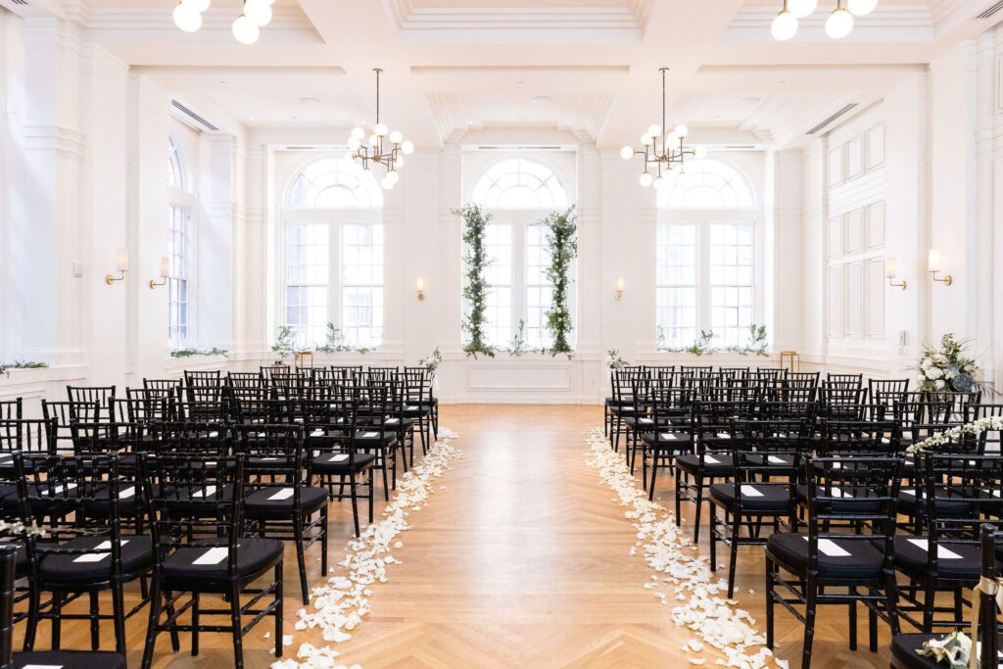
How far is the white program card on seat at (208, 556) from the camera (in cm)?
274.3
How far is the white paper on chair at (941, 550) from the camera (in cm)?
281.4
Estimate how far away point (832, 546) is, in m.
2.871
